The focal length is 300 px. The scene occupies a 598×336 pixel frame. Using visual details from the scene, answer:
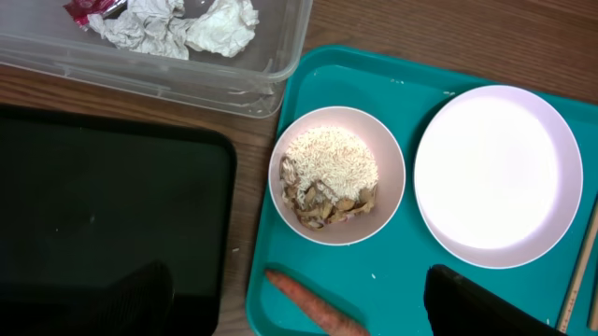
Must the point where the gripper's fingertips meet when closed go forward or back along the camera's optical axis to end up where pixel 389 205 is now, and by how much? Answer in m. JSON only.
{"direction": "forward", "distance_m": 0.180}

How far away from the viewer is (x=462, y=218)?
0.320 meters

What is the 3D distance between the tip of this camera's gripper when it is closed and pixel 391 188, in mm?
203

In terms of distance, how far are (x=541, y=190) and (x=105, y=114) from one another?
0.459 meters

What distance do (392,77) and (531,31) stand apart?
17.5cm

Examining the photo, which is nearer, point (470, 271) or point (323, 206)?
point (323, 206)

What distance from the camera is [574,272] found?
1.111 feet

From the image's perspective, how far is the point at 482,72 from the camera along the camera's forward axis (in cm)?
33.0

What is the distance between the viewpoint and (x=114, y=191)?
283mm

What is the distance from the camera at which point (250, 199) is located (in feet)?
0.989

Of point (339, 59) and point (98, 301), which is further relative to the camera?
point (339, 59)

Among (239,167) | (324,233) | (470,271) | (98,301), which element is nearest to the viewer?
(98,301)

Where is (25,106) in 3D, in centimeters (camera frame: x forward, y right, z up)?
(27.5, -25.1, 5.7)

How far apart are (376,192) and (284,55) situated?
16.0 centimetres

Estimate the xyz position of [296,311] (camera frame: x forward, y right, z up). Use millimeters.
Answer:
(305, -4, -144)

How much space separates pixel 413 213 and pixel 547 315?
0.644 feet

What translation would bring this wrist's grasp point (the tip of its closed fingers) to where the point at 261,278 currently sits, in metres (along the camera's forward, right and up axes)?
(0.203, -0.038, -0.074)

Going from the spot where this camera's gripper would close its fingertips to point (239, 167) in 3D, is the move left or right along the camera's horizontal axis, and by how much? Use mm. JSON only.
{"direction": "left", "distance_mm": 59}

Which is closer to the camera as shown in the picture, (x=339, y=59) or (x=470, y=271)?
(x=339, y=59)

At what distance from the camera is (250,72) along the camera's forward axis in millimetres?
199

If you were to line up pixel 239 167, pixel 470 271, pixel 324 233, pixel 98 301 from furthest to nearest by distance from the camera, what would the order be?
pixel 470 271
pixel 239 167
pixel 324 233
pixel 98 301

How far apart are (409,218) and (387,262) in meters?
0.051

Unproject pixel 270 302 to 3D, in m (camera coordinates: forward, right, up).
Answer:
(0.302, -0.030, -0.134)

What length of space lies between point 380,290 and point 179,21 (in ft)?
1.060

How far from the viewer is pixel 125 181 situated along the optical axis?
0.933ft

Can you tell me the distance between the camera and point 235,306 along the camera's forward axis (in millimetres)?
300

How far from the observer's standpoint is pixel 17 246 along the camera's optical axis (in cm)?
27.5
